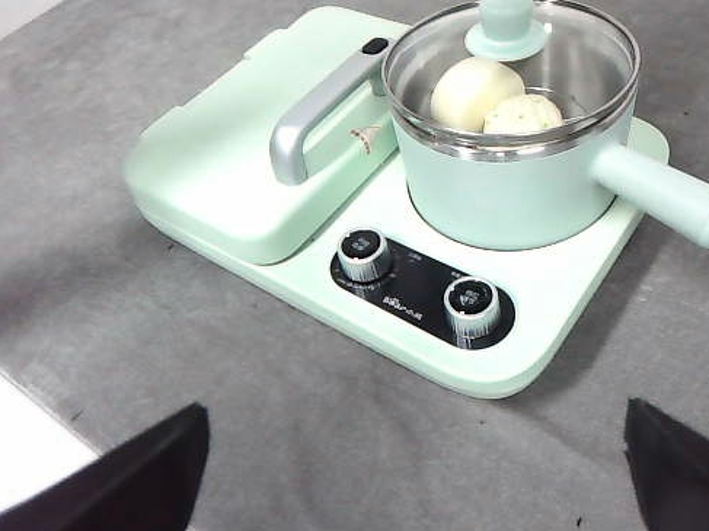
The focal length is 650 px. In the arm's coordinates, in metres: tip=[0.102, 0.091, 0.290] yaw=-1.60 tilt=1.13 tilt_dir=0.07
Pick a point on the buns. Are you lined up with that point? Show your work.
Buns: pixel (497, 99)
Spot straight below the gripper: below the picture
Error right in the picture ≈ 0.024 m
Error up in the picture ≈ 0.310 m
Picture right, in the arm's axes = (cos(yaw), sin(yaw)) = (cos(-1.60), sin(-1.60)) = (-0.029, -1.000)
Picture up, in the arm's axes = (-sin(yaw), cos(yaw)) = (1.000, -0.029)
Move = error right × picture right + error up × picture up = 0.024 × (-0.029, -1.000) + 0.310 × (1.000, -0.029) = (0.309, -0.033) m
New position = tip + move = (0.102, 0.091) + (0.309, -0.033) = (0.411, 0.058) m
Length of the move = √(0.309² + (-0.033)²) = 0.311 m
Lined up (within 0.02 m)? 0.311 ≥ 0.02, so no
